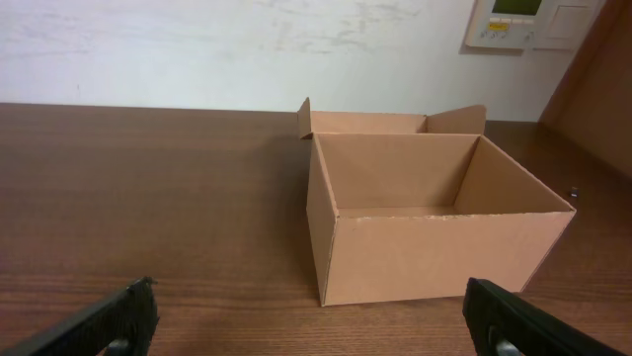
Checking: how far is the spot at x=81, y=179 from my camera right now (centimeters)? Approx. 40.8 cm
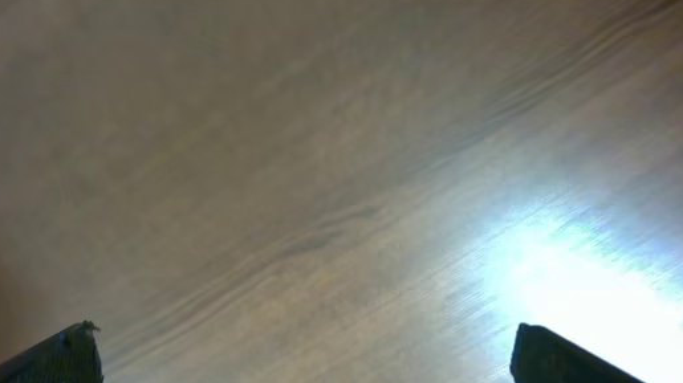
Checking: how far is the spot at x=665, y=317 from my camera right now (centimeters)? Approx. 40.1 cm
